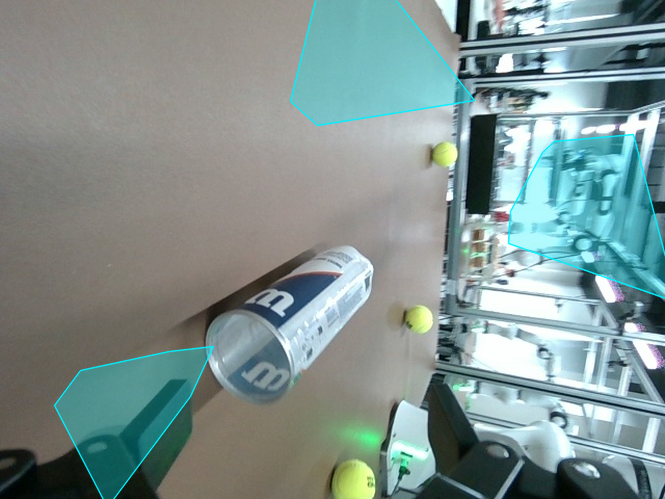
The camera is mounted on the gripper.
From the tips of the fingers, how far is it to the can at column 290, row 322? 13.9 cm
